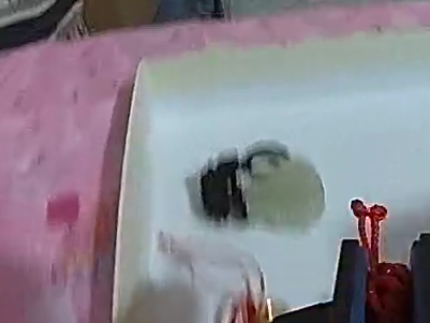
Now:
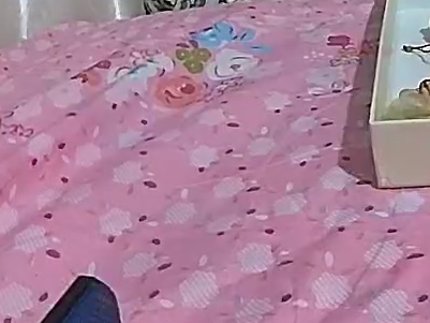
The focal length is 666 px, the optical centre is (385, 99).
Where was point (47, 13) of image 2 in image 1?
out of view
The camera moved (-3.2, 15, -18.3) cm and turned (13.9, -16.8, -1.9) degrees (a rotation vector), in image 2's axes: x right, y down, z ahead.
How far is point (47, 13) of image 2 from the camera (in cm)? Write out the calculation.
Match in image 1: out of view, so can't triangulate
Depth by eye ~ 60.3 cm
